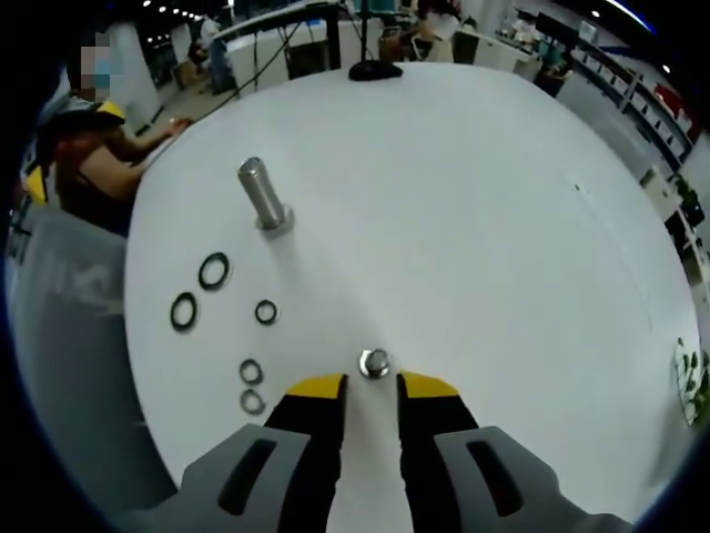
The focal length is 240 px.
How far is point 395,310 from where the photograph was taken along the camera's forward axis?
6.21 inches

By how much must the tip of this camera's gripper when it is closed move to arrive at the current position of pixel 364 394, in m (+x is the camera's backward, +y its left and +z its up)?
(-0.009, 0.003, -0.016)

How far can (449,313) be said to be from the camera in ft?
0.512

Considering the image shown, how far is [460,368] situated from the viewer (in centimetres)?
14.0

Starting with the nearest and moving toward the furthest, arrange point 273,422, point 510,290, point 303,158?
point 273,422
point 510,290
point 303,158

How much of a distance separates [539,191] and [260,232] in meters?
0.310

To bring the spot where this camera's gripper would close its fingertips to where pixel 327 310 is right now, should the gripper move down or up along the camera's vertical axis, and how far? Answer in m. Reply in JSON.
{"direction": "up", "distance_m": 0.035}

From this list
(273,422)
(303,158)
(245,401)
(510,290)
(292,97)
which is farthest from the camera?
(292,97)

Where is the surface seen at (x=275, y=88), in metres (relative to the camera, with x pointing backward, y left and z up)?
(-0.338, 0.172, 0.362)

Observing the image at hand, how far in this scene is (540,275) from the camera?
6.60 inches

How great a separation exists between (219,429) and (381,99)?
1.438 ft

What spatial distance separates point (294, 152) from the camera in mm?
232

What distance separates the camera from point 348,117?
0.264 metres

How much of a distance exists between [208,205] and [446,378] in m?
0.267

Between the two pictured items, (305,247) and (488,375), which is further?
(305,247)

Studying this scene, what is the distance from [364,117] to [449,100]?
0.175 metres

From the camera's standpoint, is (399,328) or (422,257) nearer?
(399,328)

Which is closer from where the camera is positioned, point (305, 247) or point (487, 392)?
point (487, 392)

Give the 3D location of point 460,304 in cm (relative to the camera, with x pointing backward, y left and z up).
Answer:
(-15.9, -7.1, -2.4)

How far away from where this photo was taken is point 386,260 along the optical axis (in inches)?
6.85

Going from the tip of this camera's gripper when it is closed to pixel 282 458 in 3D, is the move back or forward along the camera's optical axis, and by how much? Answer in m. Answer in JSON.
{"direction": "back", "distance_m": 0.081}

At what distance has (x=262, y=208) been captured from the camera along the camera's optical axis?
0.157 m

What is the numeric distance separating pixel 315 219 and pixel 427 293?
4.23 inches

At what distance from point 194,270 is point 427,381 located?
20.1cm

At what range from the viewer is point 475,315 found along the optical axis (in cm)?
15.5

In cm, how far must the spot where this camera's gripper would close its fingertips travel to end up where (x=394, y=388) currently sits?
2.3

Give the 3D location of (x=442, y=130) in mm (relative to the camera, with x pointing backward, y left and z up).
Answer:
(-254, -103, 183)
